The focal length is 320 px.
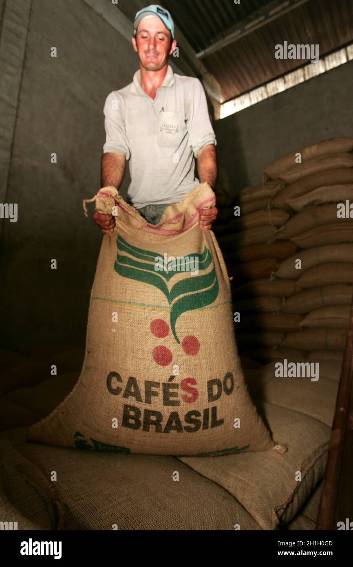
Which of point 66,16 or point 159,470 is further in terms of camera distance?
point 66,16

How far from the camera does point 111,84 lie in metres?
3.36

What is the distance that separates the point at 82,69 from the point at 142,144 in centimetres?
249

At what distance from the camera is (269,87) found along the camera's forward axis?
4531mm

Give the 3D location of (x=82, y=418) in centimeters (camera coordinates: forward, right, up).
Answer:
(82, -24, -35)

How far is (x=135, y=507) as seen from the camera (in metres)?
0.63

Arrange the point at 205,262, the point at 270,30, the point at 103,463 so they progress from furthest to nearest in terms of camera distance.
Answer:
the point at 270,30 > the point at 205,262 > the point at 103,463

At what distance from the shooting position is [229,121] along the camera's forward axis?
4535 millimetres

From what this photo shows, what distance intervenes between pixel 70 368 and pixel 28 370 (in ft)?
0.74

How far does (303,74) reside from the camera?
4.21 m

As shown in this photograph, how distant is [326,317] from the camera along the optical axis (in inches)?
85.7

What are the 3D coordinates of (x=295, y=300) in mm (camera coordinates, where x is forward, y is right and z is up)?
(2357, 890, -129)

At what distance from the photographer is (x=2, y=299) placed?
2441 mm

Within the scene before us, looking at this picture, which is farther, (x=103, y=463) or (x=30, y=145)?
(x=30, y=145)

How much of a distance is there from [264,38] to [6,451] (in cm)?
521

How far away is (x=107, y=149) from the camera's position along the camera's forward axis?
1269mm

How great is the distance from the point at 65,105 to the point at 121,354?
9.64 feet

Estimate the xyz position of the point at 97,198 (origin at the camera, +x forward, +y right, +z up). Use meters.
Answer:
(0.94, -0.24, 0.25)

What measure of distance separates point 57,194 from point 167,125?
73.5 inches

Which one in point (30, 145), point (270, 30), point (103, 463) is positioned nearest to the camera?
point (103, 463)

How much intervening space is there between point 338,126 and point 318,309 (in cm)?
254

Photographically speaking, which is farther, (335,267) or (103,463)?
(335,267)

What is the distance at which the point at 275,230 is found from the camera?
2576mm
